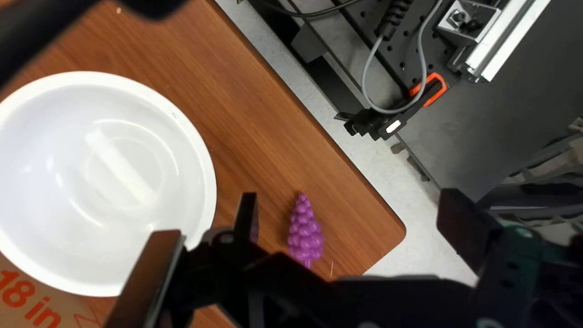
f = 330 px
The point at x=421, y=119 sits 0.433 meters from the camera.
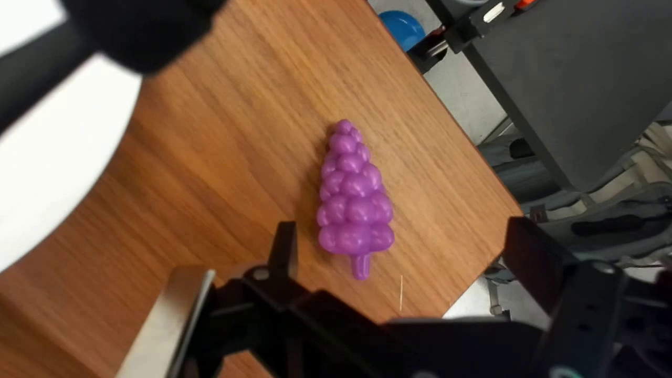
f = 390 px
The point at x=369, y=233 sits 0.193 meters from the camera.
